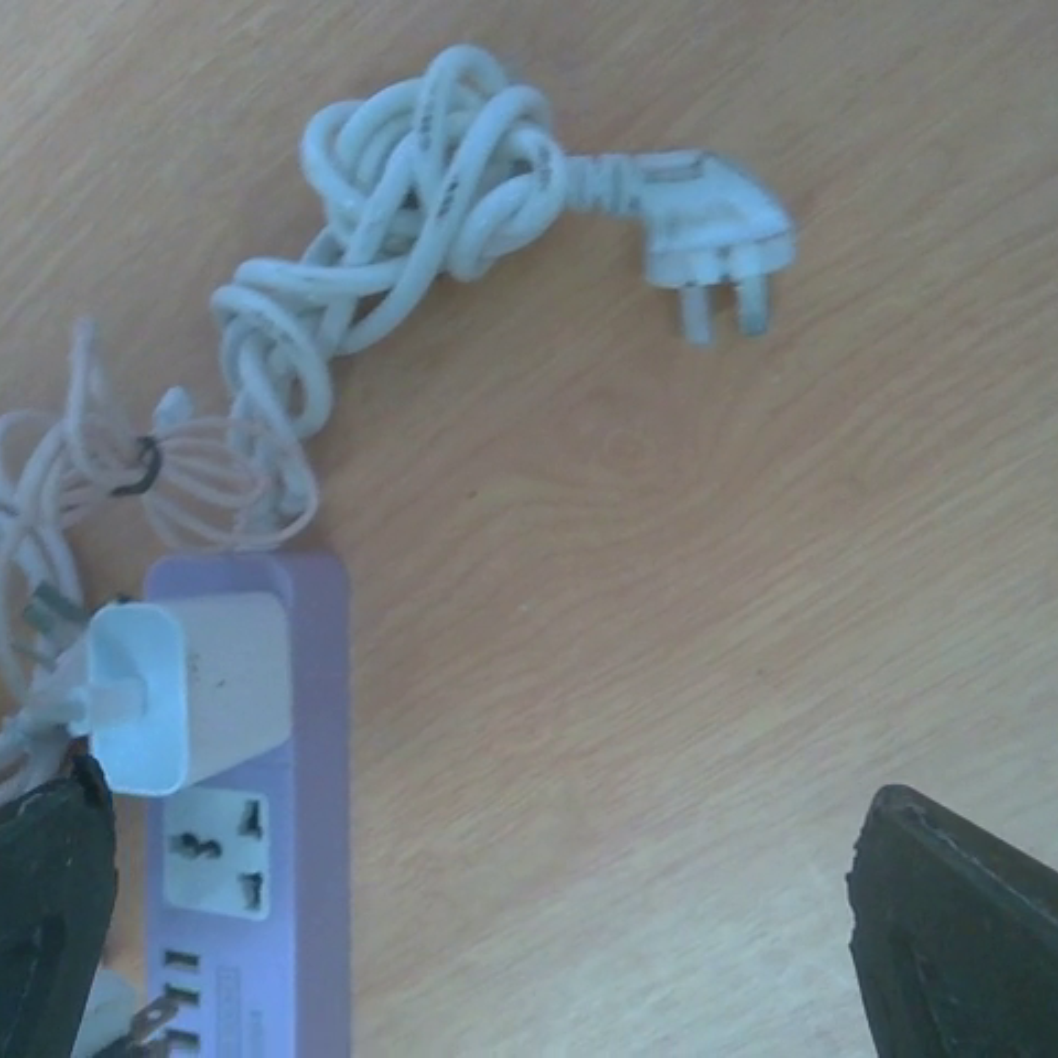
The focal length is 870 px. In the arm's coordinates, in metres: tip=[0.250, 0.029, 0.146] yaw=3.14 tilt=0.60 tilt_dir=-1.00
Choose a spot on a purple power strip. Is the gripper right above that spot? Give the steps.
Purple power strip: at (265, 981)
Going straight down, the gripper lands at: (669, 676)
Gap right in the picture ≈ -0.102 m
Gap up in the picture ≈ -0.082 m
Picture right, in the arm's axes = (cos(yaw), sin(yaw)) = (cos(3.14), sin(3.14)) = (-1.000, 0.002)
Picture up, in the arm's axes = (-sin(yaw), cos(yaw)) = (-0.002, -1.000)
Move = gap right * picture right + gap up * picture up = -0.102 * (-1.000, 0.002) + (-0.082) * (-0.002, -1.000) = (0.102, 0.082) m
Target = tip + move = (0.250, 0.029) + (0.102, 0.082) = (0.352, 0.111) m
Length of the move = sqrt(0.102^2 + 0.082^2) = 0.131 m
Lined up (within 0.02 m)? 0.131 >= 0.02, so no
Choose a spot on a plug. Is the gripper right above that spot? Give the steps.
Plug: at (715, 225)
Going straight down, the gripper lands at: (669, 676)
Gap right in the picture ≈ 0.016 m
Gap up in the picture ≈ 0.105 m
Picture right, in the arm's axes = (cos(yaw), sin(yaw)) = (cos(3.14), sin(3.14)) = (-1.000, 0.002)
Picture up, in the arm's axes = (-sin(yaw), cos(yaw)) = (-0.002, -1.000)
Move = gap right * picture right + gap up * picture up = 0.016 * (-1.000, 0.002) + 0.105 * (-0.002, -1.000) = (-0.016, -0.105) m
Target = tip + move = (0.250, 0.029) + (-0.016, -0.105) = (0.234, -0.076) m
Length of the move = sqrt((-0.016)^2 + (-0.105)^2) = 0.106 m
Lined up (within 0.02 m)? 0.106 >= 0.02, so no
